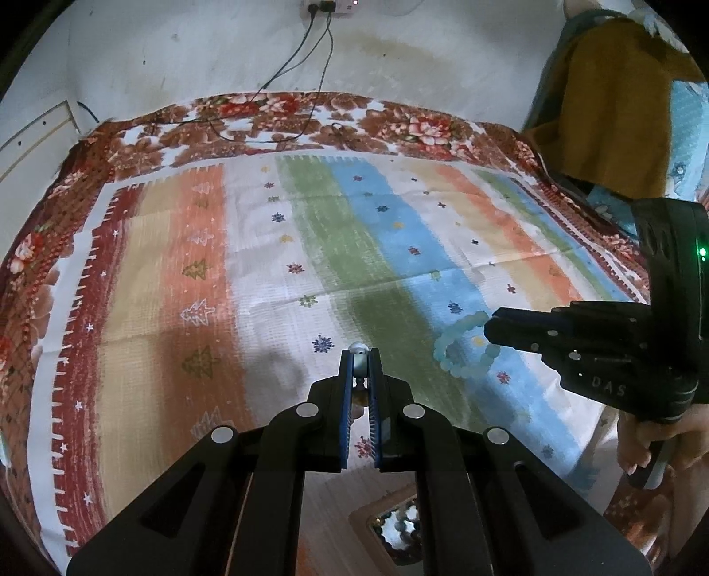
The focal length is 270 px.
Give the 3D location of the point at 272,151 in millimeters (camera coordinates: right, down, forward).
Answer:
(-207, -339, 568)

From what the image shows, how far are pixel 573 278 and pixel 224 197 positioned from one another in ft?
2.525

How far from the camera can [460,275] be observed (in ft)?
1.347

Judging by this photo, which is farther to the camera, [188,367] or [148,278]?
[148,278]

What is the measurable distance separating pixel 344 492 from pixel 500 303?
34.5 cm

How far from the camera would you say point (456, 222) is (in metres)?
0.518

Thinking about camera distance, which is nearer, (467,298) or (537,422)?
(537,422)

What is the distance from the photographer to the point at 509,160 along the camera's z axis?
97.7cm

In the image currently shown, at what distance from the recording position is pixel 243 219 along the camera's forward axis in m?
0.395

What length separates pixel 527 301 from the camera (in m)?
0.408

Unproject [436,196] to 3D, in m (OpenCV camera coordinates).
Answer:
(0.177, -0.221, 0.576)

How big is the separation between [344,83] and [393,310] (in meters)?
0.936

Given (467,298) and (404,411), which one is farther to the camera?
(467,298)

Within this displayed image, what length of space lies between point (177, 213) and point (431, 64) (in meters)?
1.088

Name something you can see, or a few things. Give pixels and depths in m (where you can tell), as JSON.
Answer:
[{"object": "pale bead bracelet", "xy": [359, 360]}, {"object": "striped cloth", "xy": [309, 247], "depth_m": 0.384}, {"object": "mustard garment", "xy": [611, 97]}]

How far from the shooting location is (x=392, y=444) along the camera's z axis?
6.9 centimetres

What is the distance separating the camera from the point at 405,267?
0.399m

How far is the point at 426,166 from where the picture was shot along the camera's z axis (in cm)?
69.7
